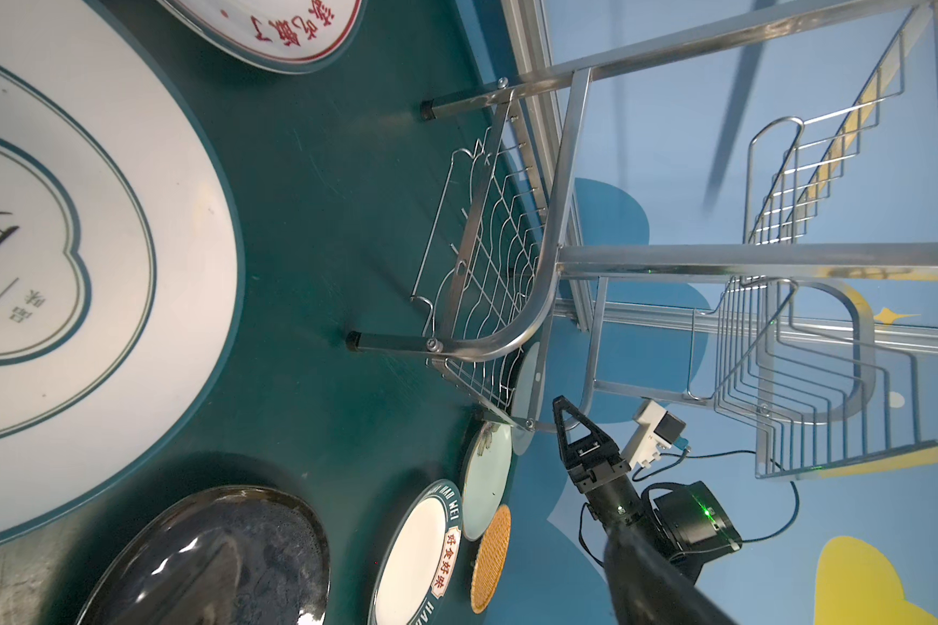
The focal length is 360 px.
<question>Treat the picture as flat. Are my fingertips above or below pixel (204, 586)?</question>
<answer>above</answer>
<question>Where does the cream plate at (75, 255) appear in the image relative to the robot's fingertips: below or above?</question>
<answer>above</answer>
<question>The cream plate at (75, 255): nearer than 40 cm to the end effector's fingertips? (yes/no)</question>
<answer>yes</answer>
